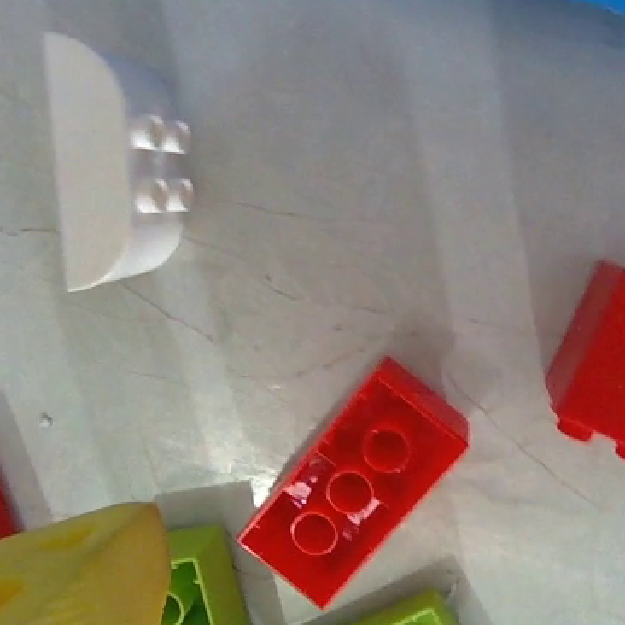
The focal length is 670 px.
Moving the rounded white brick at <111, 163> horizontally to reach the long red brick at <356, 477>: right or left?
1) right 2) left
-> 1)
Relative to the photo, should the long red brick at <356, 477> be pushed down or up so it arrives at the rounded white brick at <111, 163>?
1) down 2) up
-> 2)
